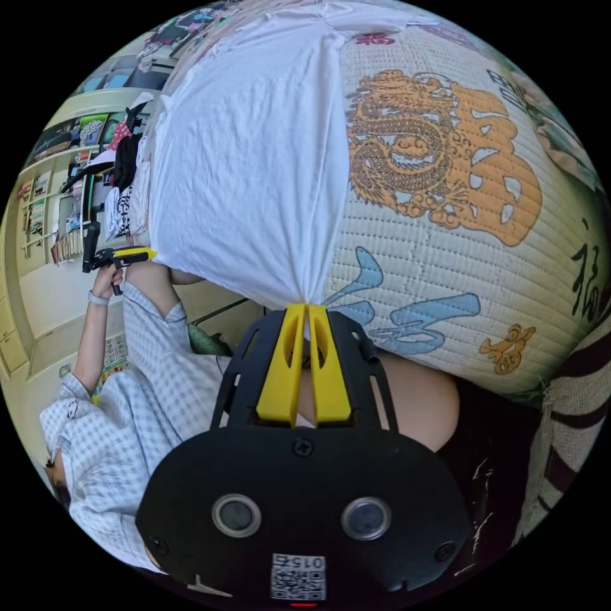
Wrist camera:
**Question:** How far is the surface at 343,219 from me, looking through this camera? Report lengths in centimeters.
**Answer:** 12.8 centimetres

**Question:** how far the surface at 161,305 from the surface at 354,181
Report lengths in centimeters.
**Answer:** 46.4 centimetres

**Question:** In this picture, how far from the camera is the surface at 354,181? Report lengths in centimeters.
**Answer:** 11.3 centimetres

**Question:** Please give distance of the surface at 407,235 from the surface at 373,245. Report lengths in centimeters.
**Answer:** 2.6 centimetres

